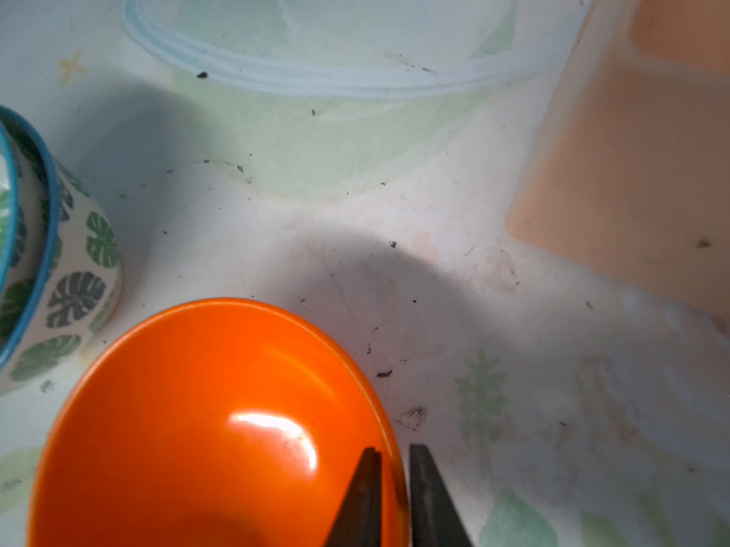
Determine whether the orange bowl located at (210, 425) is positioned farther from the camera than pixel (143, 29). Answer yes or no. No.
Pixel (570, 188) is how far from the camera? Roughly 8.1 cm from the viewpoint.
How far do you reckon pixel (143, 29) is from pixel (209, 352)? It's about 21.1 cm.
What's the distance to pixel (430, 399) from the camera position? 13.1 cm, roughly.
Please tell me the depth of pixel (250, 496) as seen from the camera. Roughly 11.8 cm from the viewpoint.
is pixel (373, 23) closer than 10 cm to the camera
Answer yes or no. No.
